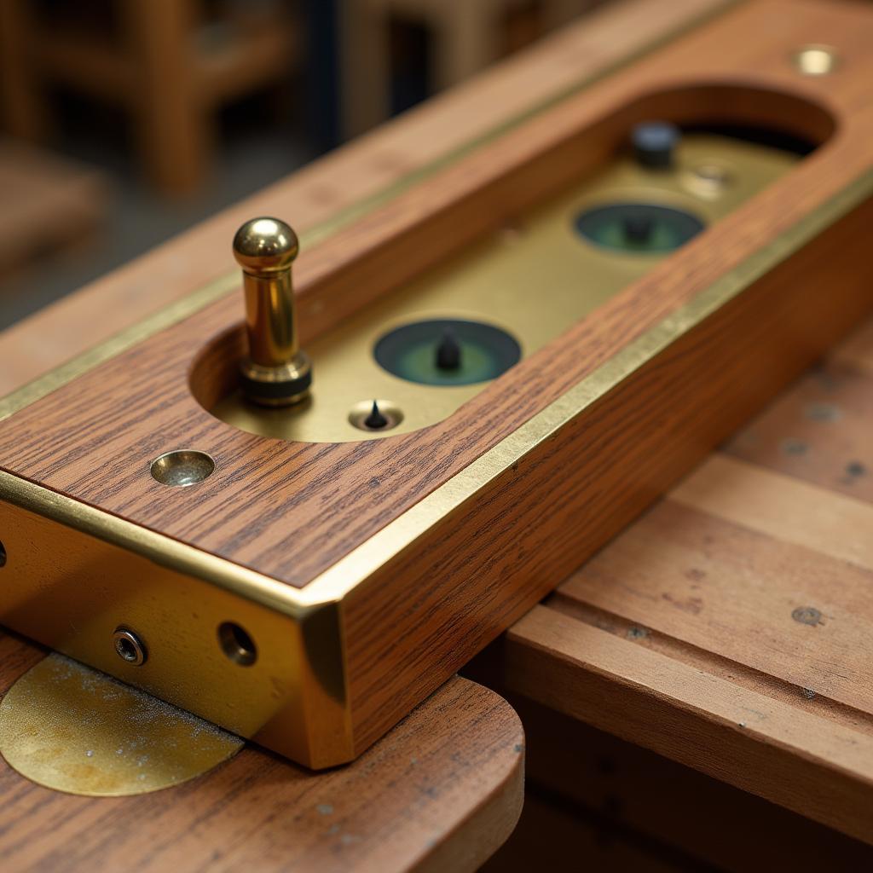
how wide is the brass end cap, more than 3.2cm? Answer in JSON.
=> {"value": false}
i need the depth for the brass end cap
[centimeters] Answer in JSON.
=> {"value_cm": 42.7}
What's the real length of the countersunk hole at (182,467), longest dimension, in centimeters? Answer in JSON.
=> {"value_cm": 1.2}
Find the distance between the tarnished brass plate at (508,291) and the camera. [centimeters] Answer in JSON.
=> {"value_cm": 51.7}
